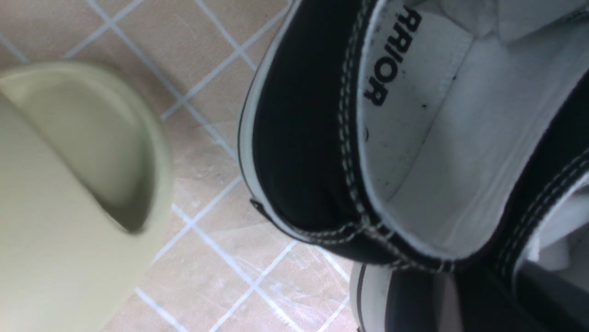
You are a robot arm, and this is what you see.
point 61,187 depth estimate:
15.1 cm
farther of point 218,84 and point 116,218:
point 218,84
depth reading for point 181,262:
21.4 cm
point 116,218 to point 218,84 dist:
8.5 cm
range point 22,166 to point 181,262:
9.2 cm
